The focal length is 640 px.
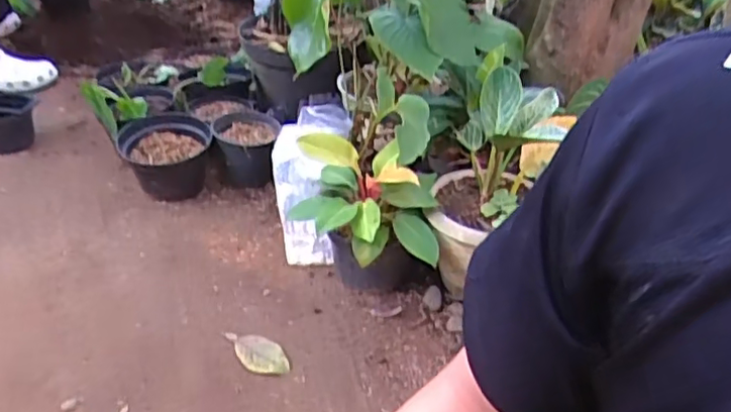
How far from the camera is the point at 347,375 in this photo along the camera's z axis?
938 mm

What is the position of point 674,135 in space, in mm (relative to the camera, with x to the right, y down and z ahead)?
(111, -25, 230)

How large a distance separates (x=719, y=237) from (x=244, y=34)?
1.330 m

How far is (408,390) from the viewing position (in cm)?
92.2

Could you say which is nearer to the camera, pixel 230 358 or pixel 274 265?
pixel 230 358

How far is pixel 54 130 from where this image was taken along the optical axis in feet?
4.940

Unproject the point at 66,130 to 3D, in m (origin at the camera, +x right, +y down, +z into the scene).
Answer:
(-0.710, -0.178, 1.515)

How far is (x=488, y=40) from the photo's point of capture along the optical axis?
117.6 cm

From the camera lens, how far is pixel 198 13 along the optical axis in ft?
6.755

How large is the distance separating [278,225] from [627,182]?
100.6 cm

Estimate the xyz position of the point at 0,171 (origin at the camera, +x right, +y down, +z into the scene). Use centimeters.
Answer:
(-77.4, -7.4, 135.6)

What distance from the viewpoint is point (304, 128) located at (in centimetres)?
114.6

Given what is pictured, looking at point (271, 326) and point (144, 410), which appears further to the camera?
point (271, 326)

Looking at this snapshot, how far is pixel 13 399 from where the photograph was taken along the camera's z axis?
2.981ft

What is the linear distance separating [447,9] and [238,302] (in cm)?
60.0

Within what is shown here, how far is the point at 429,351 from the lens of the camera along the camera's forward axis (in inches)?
38.40

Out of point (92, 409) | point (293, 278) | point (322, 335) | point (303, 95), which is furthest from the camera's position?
point (303, 95)

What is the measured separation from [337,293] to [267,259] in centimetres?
15.3

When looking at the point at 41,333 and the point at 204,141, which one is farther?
the point at 204,141

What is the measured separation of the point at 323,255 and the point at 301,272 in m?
0.053

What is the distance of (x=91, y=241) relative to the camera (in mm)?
1170

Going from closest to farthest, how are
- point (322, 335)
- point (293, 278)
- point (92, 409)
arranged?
1. point (92, 409)
2. point (322, 335)
3. point (293, 278)

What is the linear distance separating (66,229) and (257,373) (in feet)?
1.700
